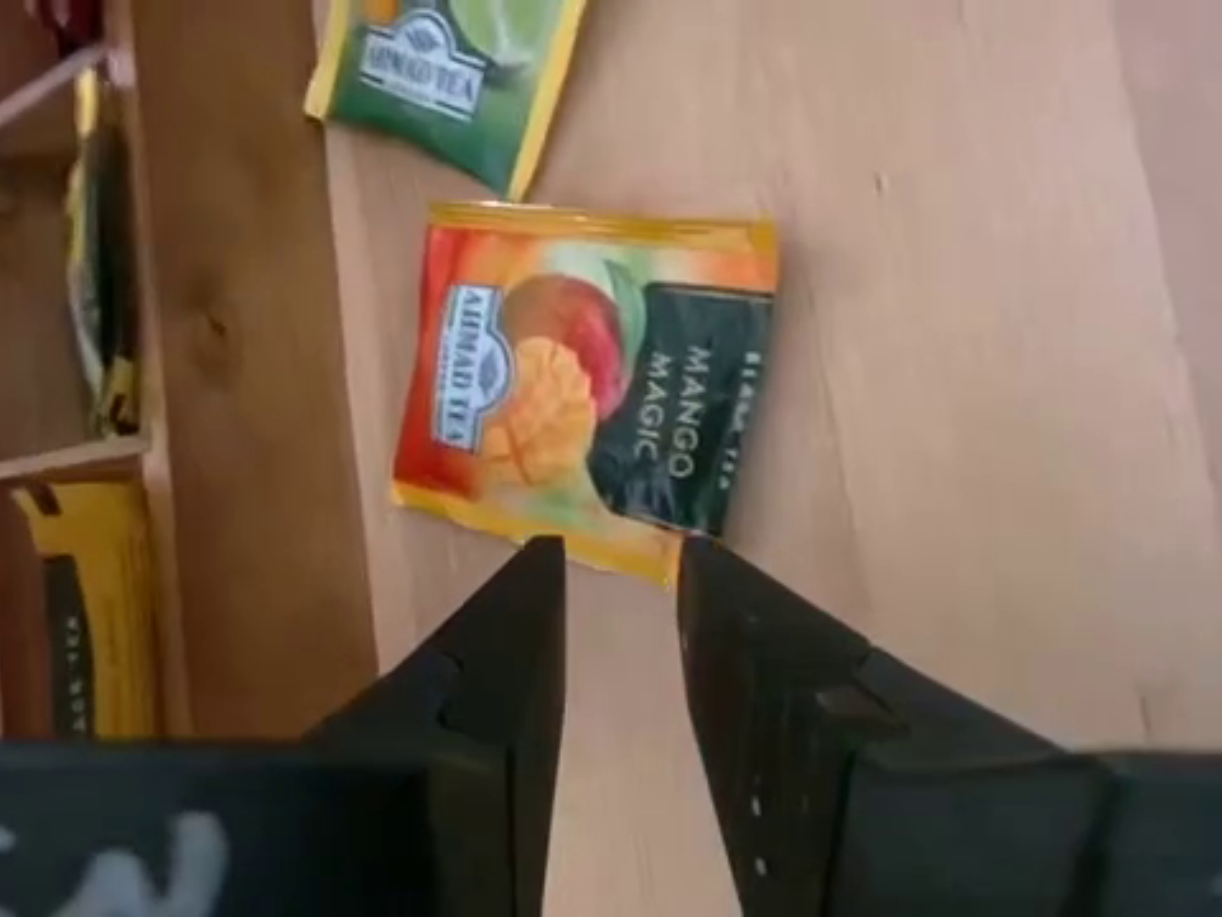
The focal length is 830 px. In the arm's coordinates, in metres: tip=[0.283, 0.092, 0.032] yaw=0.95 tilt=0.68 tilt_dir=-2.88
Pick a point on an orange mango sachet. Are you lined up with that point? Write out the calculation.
Orange mango sachet: at (586, 385)
Where the gripper would land if it went straight down: (730, 574)
Error right in the image ~ -0.024 m
Error up in the image ~ 0.034 m
Image right, in the arm's axes = (cos(yaw), sin(yaw)) = (cos(0.95), sin(0.95)) = (0.582, 0.813)
Image up, in the arm's axes = (-sin(yaw), cos(yaw)) = (-0.813, 0.582)
Move = error right * image right + error up * image up = -0.024 * (0.582, 0.813) + 0.034 * (-0.813, 0.582) = (-0.042, 0.000) m
Goal = tip + move = (0.283, 0.092) + (-0.042, 0.000) = (0.241, 0.092) m
Distance to move = sqrt((-0.042)**2 + 0.000**2) = 0.042 m
Lined up (within 0.02 m)? 0.042 >= 0.02, so no
